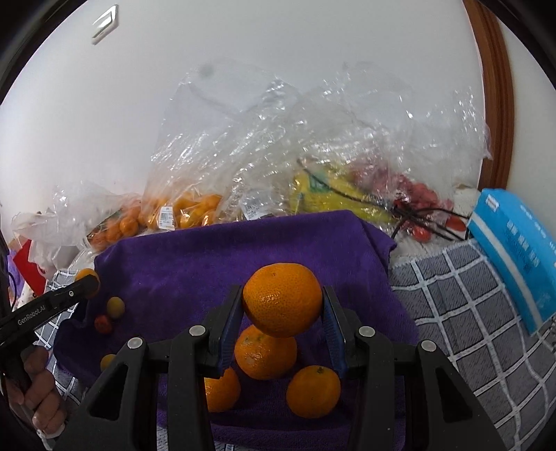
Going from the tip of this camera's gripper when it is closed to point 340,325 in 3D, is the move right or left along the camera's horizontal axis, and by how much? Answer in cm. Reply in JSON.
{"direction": "right", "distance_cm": 2.3}

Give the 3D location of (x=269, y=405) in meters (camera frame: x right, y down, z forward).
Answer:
(-0.008, 0.112, 0.109)

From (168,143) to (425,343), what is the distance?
1.208 feet

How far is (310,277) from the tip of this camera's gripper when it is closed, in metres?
0.027

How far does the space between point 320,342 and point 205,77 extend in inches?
15.49

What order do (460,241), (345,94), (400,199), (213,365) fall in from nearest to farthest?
(213,365) < (345,94) < (460,241) < (400,199)

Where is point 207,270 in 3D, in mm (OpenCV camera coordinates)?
(-83, 39, 229)

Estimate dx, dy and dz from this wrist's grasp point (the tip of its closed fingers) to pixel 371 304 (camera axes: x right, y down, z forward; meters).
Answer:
(0.062, 0.012, 0.007)

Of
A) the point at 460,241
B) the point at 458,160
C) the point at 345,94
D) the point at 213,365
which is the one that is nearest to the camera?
the point at 213,365

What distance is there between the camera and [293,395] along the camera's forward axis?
96 millimetres

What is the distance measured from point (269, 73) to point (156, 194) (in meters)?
0.276

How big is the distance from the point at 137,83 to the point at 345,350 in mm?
481

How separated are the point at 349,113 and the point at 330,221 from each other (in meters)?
0.110

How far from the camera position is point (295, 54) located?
9.49 inches

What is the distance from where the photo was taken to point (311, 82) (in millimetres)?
269

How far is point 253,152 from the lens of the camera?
0.279 meters

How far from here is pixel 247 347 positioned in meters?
0.121

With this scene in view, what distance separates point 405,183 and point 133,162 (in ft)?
1.599

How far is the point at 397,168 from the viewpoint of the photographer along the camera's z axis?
20.8 centimetres

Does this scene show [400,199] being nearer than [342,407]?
No

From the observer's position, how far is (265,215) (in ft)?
0.854

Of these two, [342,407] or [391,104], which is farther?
[391,104]

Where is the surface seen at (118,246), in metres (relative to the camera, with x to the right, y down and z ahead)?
(-0.242, 0.015, 0.249)

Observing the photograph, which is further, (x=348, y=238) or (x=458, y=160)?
(x=458, y=160)

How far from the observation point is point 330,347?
84mm

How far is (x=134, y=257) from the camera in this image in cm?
24.8

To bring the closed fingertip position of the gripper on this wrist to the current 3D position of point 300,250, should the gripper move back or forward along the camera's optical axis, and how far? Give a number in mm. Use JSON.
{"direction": "forward", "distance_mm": 95}
